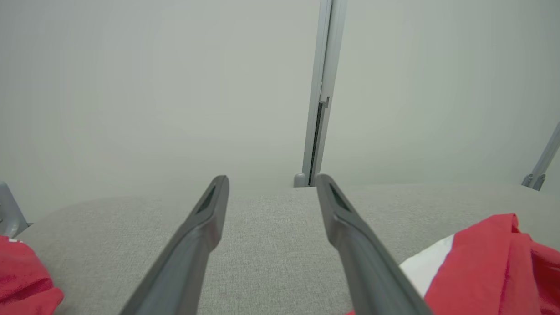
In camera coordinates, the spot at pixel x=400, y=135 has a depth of 78.0 cm.
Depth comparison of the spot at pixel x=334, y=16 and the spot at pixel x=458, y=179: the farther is the spot at pixel x=458, y=179.
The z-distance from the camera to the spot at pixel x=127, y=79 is 58.9 cm.
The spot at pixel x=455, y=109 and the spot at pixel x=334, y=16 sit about 53.3 cm from each other.
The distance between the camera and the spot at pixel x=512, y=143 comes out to 85.9 cm.
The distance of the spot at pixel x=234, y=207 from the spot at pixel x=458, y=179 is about 96.4 cm.
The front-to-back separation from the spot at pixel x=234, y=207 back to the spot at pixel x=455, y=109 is 39.2 cm.
